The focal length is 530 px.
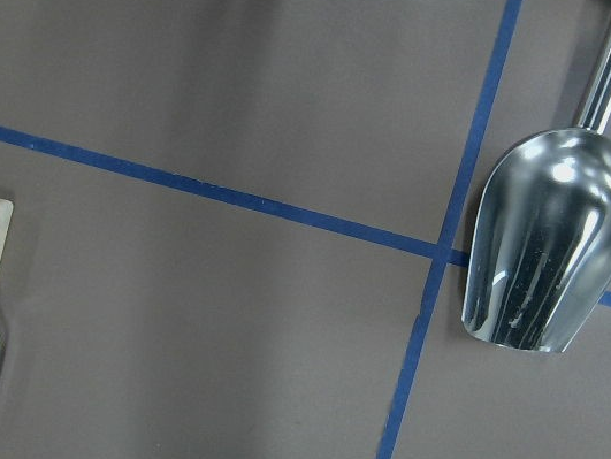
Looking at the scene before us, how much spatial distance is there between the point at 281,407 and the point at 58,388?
15.5 cm

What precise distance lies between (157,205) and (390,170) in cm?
16.0

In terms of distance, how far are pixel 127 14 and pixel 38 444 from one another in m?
0.302

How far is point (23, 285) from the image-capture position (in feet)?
1.207

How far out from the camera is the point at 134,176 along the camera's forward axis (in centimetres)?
36.2

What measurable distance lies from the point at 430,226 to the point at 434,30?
130 millimetres

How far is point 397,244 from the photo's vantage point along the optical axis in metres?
0.359

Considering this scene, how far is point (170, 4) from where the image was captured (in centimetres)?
35.6

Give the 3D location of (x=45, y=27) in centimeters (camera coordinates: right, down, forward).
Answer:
(-17.6, -13.7, 35.9)

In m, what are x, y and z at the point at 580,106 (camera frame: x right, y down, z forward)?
(0.179, -0.080, 0.343)

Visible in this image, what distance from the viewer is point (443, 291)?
0.360 m

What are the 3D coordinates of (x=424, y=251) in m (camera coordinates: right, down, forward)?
(0.080, 0.015, 0.359)

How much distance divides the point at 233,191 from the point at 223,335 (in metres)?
0.099

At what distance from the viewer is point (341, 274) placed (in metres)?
0.361

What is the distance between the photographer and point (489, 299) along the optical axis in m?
0.346

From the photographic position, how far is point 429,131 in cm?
35.5

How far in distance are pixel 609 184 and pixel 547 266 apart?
0.061m

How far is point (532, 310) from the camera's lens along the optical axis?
34.1cm
